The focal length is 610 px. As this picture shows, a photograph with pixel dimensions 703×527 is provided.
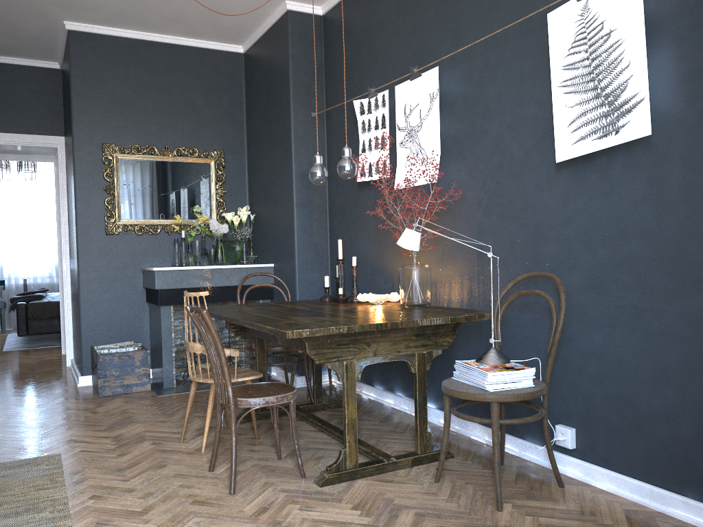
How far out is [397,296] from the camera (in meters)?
3.65

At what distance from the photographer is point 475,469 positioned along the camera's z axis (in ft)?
9.36

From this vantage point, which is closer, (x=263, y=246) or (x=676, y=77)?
(x=676, y=77)

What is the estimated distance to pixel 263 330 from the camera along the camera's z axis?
2.66 m

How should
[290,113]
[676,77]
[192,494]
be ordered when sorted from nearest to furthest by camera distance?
[676,77]
[192,494]
[290,113]

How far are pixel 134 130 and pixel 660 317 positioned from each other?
4.46 meters

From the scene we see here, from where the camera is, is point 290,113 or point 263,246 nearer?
point 290,113

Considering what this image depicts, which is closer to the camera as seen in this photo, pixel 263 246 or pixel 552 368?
pixel 552 368

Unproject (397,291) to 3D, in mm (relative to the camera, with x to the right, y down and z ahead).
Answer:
(307, 124, 4029)

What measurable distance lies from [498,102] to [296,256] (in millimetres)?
2186

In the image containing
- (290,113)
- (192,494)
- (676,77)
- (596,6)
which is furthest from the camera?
(290,113)

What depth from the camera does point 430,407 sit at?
371cm

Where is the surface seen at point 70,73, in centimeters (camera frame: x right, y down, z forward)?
(-232, -165, 502)

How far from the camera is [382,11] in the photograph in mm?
4065

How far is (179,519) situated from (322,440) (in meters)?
1.10

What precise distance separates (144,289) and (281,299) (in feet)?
4.09

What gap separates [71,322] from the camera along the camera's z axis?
6044mm

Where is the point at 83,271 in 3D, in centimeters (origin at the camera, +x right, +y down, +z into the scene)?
(-224, -2, 508)

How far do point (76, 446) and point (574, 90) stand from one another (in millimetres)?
3132

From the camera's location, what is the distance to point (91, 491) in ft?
8.90

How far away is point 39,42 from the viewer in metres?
5.43

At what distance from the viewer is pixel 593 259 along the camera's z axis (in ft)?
8.60

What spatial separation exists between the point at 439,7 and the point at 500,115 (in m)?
0.88
